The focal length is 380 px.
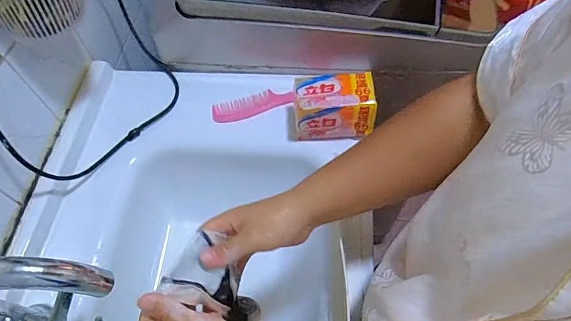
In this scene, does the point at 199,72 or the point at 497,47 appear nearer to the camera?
the point at 497,47

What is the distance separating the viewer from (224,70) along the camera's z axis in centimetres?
68.3

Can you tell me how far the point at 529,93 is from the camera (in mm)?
250

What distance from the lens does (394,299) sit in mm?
329

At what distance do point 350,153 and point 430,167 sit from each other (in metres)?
0.072

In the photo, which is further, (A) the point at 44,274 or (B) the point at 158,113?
(B) the point at 158,113

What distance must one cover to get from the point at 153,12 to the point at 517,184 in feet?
2.710

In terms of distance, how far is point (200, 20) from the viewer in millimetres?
614

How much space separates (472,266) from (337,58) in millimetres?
469

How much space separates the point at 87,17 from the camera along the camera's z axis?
70.2cm

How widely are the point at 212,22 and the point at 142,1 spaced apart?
318 millimetres

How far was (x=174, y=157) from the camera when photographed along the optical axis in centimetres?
61.4

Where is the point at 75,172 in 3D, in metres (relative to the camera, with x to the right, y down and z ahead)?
(-0.319, 0.019, 0.559)

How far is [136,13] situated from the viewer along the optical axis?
2.686 feet

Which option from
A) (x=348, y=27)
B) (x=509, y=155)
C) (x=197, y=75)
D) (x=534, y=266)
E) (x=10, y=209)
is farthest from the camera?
(x=197, y=75)

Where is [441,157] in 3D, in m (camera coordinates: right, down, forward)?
(0.135, -0.001, 0.339)

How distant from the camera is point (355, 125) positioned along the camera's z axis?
57.6 centimetres

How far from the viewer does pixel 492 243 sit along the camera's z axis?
0.240 meters

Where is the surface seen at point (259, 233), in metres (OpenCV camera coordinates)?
(-0.025, 0.068, 0.349)

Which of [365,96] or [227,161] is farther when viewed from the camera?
[227,161]

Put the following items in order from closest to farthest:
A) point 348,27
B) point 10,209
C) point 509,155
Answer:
1. point 509,155
2. point 10,209
3. point 348,27

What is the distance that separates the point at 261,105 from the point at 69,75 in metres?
0.326

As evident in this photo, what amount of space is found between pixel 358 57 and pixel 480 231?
1.484 feet
